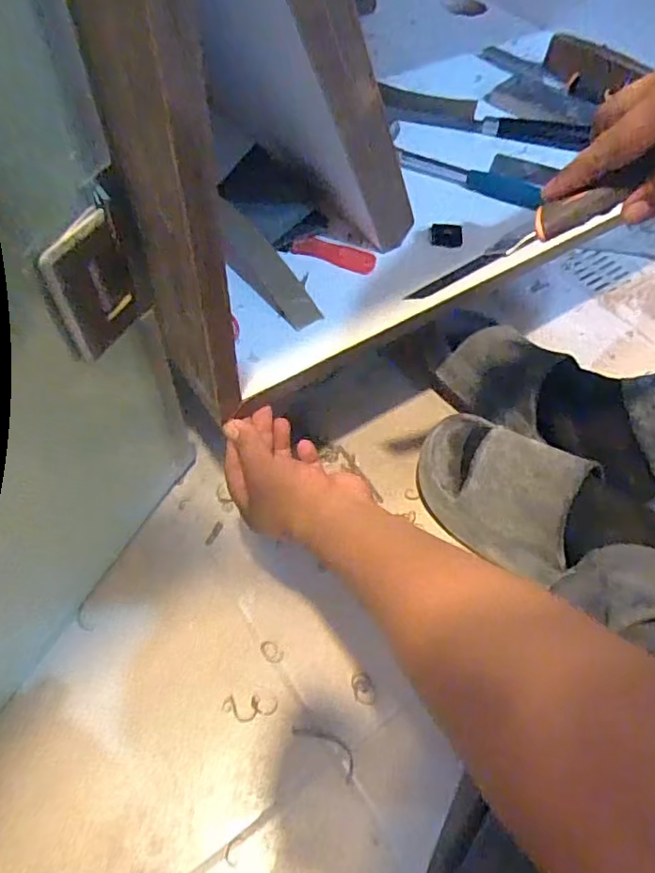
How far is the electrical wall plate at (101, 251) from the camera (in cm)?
36.0
